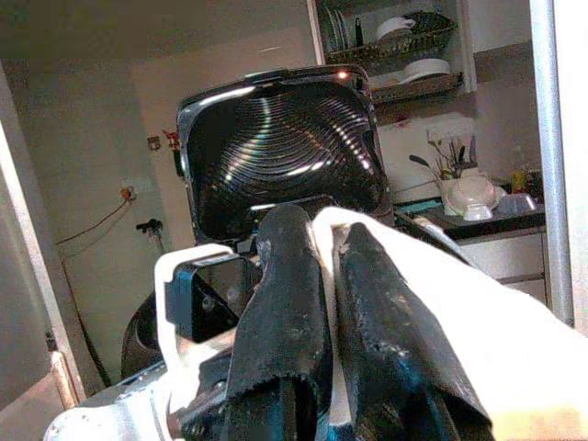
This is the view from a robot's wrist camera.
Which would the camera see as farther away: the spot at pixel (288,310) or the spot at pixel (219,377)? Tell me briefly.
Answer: Looks like the spot at pixel (219,377).
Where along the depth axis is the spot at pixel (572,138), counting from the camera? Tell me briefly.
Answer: Estimated at 387 mm.
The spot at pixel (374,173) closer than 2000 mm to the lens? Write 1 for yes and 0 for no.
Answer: 1
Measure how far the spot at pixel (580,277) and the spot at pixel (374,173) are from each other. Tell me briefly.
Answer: I'd say 445 mm.
